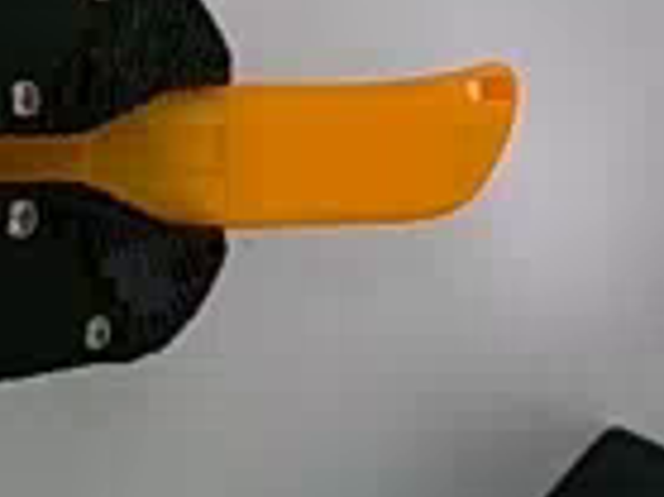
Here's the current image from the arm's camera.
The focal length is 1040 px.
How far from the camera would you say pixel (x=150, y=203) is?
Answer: 19.5 cm
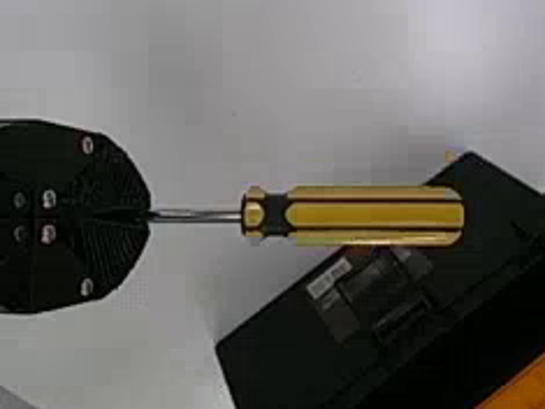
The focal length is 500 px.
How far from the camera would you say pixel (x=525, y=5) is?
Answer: 43.3 cm
